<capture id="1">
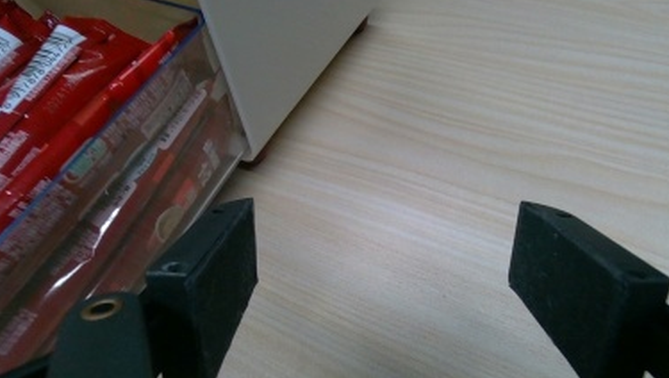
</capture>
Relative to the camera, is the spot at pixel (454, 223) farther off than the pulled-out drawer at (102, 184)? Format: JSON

{"result": true}

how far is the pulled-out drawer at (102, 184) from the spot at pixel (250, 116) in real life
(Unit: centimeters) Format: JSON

{"result_cm": 6.2}

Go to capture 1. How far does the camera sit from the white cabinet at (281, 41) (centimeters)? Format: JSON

{"result_cm": 15.7}

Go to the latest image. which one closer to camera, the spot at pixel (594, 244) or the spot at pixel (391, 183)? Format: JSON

{"result": "spot at pixel (594, 244)"}

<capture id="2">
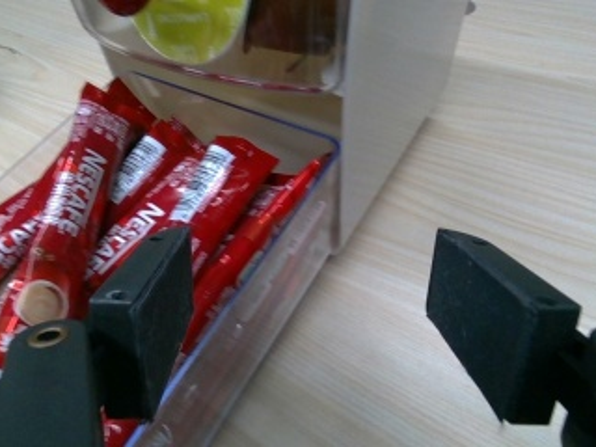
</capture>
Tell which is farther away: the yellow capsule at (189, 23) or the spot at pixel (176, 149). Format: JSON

{"result": "spot at pixel (176, 149)"}

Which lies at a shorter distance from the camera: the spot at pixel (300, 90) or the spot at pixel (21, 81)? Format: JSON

{"result": "spot at pixel (300, 90)"}

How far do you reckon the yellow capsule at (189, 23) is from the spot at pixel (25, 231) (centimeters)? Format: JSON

{"result_cm": 9.5}

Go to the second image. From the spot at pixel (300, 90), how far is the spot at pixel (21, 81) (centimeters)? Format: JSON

{"result_cm": 35.6}

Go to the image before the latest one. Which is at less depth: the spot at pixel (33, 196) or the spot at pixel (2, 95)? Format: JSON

{"result": "spot at pixel (33, 196)"}

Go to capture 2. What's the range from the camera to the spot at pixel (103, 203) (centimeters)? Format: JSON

{"result_cm": 14.6}

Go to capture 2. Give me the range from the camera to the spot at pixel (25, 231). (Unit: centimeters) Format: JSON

{"result_cm": 14.2}

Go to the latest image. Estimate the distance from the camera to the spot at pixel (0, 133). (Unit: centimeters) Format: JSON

{"result_cm": 30.8}

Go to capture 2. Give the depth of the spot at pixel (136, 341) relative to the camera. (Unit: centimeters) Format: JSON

{"result_cm": 6.4}

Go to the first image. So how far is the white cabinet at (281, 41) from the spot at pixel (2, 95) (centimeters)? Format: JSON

{"result_cm": 9.5}

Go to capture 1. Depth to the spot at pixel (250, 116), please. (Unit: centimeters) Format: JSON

{"result_cm": 15.5}

